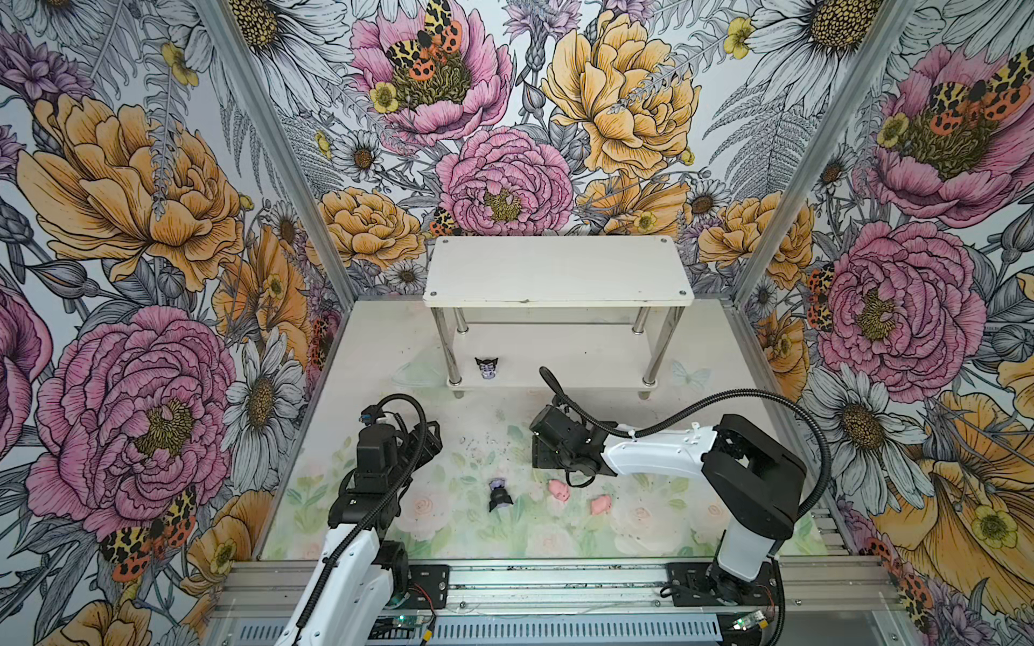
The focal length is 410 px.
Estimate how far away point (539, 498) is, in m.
0.856
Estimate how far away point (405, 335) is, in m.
1.129
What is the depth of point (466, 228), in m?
1.083
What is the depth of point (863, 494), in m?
0.837
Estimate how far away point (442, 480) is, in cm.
88.1
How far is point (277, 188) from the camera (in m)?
0.910
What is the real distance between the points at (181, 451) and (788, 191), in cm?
136.3
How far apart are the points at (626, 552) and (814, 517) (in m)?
0.421
